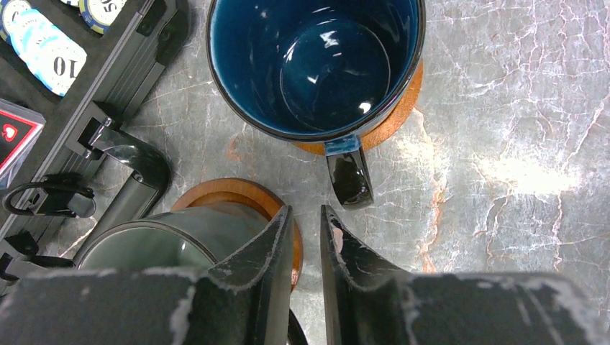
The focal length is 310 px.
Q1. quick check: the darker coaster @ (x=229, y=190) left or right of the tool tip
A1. left

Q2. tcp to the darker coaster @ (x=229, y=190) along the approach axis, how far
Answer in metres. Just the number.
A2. 0.052

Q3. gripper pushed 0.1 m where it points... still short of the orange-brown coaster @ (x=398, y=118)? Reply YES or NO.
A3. NO

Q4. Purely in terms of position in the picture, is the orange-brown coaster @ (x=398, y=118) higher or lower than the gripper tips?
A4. higher

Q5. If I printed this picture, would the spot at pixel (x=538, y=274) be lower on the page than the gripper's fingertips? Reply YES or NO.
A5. YES

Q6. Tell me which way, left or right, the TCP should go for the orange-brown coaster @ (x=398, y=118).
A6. right

